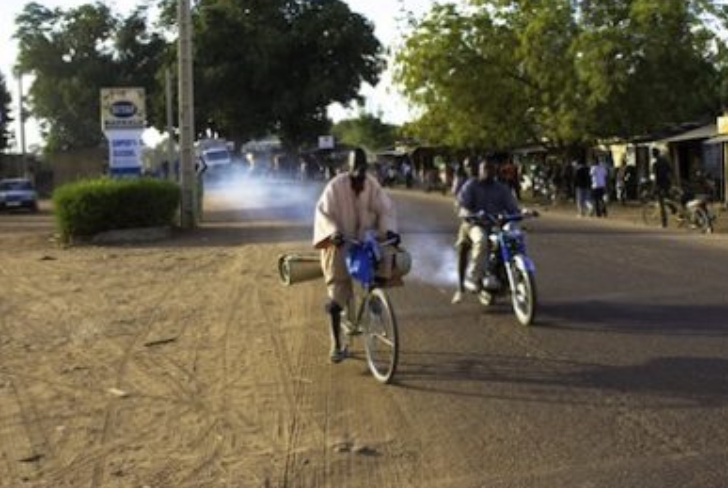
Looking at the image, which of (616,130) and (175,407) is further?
(616,130)

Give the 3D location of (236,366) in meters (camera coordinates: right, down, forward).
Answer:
(-1.01, 0.96, 7.89)

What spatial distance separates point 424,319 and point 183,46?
14.5 metres

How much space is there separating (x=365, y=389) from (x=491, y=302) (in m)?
3.49

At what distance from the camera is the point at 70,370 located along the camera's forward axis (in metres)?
8.01

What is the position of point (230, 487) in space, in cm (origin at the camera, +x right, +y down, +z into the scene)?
(-66, 120, 499)

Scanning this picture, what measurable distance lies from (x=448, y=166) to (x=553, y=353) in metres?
43.0

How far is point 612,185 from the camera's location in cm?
3675

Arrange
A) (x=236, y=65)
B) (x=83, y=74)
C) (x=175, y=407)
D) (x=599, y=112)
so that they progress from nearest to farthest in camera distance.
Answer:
(x=175, y=407), (x=599, y=112), (x=236, y=65), (x=83, y=74)

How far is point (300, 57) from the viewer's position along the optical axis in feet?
188

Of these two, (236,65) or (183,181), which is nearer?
(183,181)

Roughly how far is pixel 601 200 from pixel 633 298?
16544mm

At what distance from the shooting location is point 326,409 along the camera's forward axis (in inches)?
252

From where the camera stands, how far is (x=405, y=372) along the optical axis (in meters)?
7.35

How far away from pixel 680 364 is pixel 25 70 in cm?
7160

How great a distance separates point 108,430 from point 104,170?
46.5 metres

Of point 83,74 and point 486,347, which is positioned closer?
point 486,347

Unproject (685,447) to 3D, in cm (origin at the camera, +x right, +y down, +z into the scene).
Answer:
(166, 105, 525)

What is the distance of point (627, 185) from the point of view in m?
36.8

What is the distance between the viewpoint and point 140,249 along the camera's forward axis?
18.6 metres

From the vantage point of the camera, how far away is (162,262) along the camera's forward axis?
1622cm

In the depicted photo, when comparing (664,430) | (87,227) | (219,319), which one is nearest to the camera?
(664,430)

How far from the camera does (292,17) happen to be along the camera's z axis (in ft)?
189
